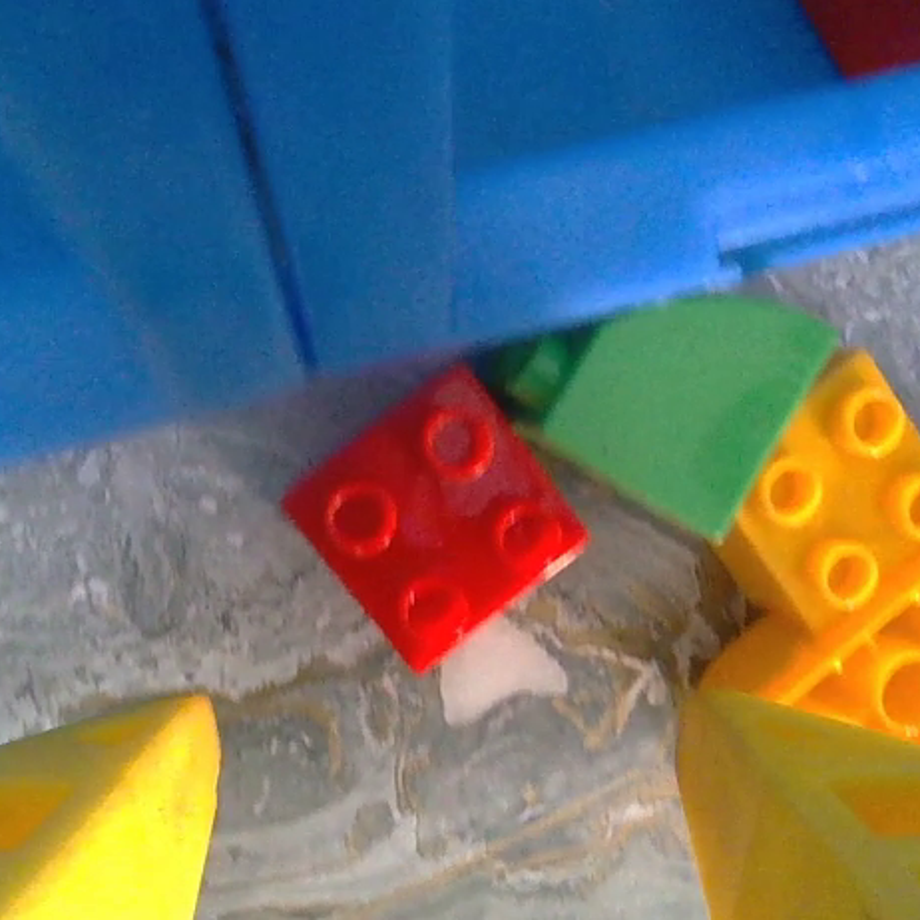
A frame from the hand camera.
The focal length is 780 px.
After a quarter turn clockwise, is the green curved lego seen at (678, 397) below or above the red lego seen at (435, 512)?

Below.

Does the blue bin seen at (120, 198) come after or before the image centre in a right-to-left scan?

After.

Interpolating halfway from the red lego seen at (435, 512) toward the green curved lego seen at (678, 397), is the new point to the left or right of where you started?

Right.

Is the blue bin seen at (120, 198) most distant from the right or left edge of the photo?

Right.

